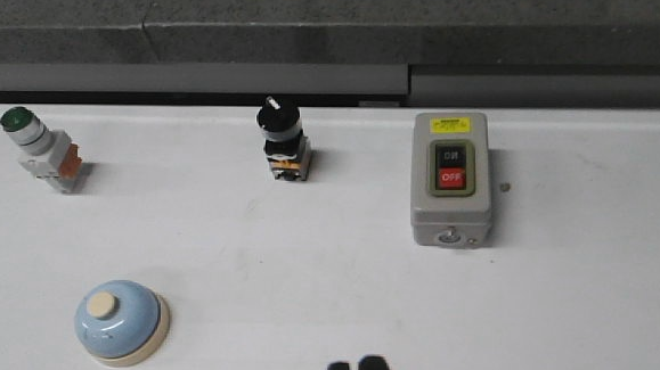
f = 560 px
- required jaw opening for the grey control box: 56 millimeters
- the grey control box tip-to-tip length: 106 millimeters
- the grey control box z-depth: 418 millimeters
